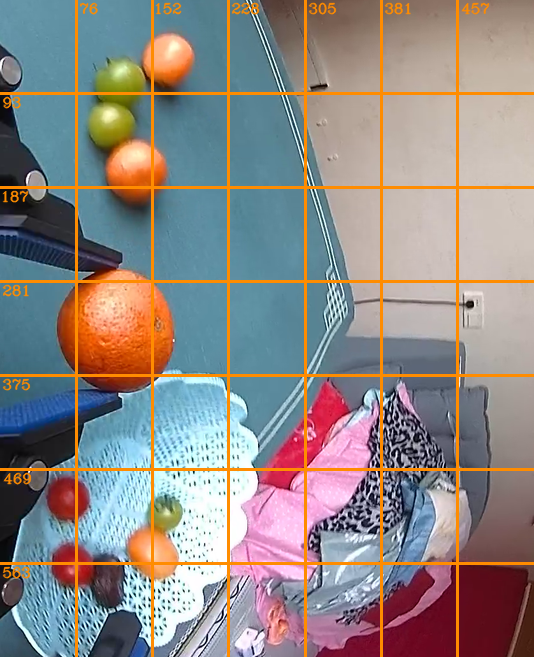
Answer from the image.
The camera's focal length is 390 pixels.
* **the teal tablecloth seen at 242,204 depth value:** 36.0 cm
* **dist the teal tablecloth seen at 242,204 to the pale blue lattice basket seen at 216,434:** 21.1 cm
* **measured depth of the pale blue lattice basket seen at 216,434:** 29.1 cm
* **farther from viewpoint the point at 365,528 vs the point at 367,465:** The point at 367,465
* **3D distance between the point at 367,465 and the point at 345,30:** 154.2 cm
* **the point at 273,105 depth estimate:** 40.2 cm
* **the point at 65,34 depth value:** 18.1 cm
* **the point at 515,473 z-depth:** 196.0 cm
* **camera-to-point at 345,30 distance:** 105.0 cm
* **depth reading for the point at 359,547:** 107.5 cm
